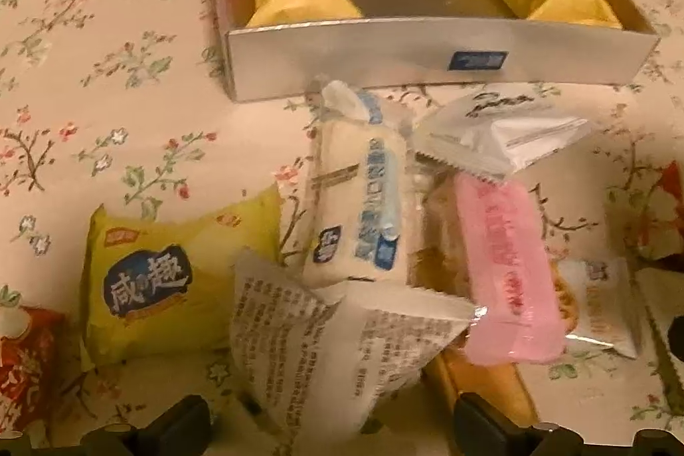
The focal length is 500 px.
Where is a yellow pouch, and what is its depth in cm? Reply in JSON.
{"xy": [172, 284], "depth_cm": 16.3}
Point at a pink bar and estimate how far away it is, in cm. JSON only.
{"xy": [505, 270], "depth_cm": 16.7}
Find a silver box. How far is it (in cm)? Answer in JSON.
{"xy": [438, 54], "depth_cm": 22.4}
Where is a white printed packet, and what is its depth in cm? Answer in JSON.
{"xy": [332, 350], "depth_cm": 14.2}
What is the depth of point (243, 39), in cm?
19.3
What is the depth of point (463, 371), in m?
0.18
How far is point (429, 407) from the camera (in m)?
0.18
